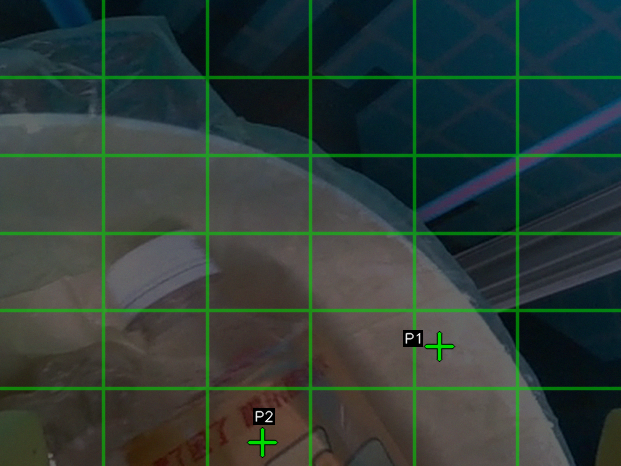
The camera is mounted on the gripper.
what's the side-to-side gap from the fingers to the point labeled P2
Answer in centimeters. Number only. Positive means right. -1.3
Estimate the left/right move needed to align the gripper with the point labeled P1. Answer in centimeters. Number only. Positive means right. 3.8
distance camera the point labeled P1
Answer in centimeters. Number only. 19.9
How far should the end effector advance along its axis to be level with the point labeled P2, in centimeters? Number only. 4.0
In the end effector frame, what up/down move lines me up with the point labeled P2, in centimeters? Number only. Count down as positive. 4.3
